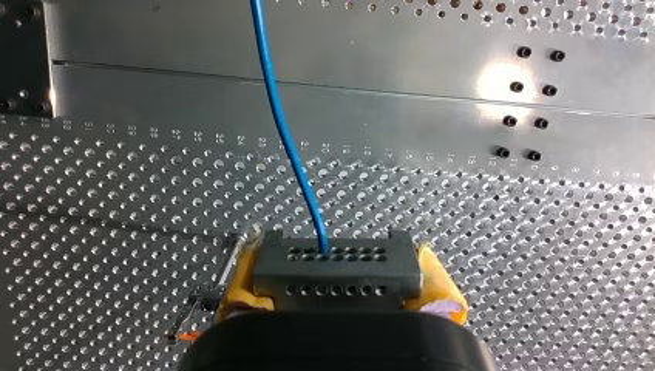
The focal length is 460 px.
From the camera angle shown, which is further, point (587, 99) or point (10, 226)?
point (10, 226)

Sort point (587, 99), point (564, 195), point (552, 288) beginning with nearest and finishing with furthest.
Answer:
point (587, 99) < point (564, 195) < point (552, 288)

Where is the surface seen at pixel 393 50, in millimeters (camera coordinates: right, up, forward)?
(56, 131, 412)

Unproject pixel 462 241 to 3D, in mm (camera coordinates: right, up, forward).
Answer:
(134, -44, 470)

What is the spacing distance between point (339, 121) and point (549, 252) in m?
0.25

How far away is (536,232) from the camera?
0.47 metres

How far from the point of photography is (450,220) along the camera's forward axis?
1.519 feet

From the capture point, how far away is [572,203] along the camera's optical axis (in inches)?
18.06

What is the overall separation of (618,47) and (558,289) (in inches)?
9.53

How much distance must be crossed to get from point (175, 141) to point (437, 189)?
0.26 metres

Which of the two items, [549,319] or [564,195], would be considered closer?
[564,195]

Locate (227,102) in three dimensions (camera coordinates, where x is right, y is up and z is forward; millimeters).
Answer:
(-93, 88, 426)

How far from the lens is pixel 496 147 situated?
17.34 inches

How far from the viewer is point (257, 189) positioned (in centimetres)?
45.3

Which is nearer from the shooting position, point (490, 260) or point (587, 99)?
point (587, 99)

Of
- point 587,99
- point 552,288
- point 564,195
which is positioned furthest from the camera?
point 552,288

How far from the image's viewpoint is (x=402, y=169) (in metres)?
0.45

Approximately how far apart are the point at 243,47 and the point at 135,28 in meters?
0.09

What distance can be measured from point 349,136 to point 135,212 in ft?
0.73

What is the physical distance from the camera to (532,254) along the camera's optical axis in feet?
1.56

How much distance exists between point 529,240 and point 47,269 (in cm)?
49.1

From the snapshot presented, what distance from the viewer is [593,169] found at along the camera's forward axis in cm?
44.8

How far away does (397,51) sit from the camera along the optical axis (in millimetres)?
413
